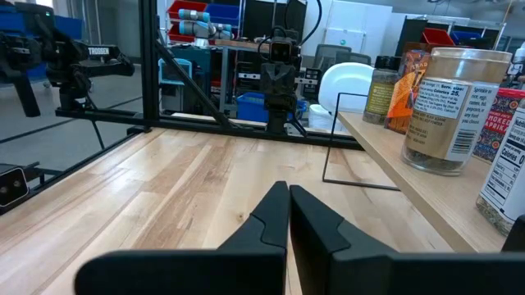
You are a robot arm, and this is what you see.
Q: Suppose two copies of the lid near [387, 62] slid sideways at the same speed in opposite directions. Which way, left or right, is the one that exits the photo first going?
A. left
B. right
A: B. right
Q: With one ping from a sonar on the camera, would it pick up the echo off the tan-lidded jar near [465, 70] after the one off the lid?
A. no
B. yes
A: A. no
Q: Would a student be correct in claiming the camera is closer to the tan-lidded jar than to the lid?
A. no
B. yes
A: B. yes
